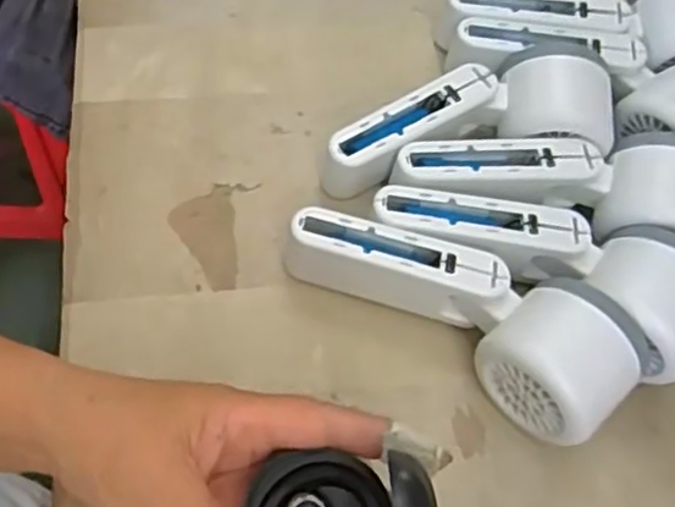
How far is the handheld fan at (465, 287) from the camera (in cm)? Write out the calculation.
Edge pixels: (303, 208), (611, 415)
Real size ~ 17.7 cm
Apparent size = sqrt((611 - 303)**2 + (415 - 208)**2) = 371 px
Focal length ~ 760 px
Distance from the camera = focal length * real size / apparent size = 760 * 17.7 / 371 = 36.3 cm
